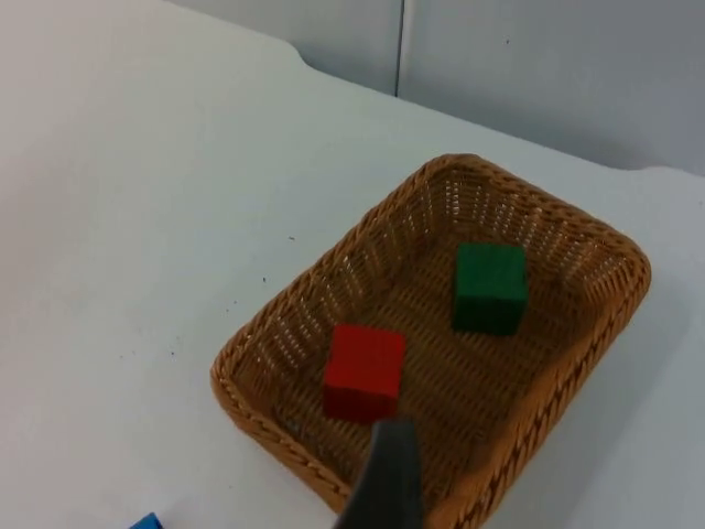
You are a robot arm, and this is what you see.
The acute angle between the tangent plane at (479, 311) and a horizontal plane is 87°.
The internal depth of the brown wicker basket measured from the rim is 5.6 centimetres.
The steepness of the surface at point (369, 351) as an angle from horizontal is 0°.
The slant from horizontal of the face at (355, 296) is 65°.
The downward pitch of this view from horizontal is 52°.
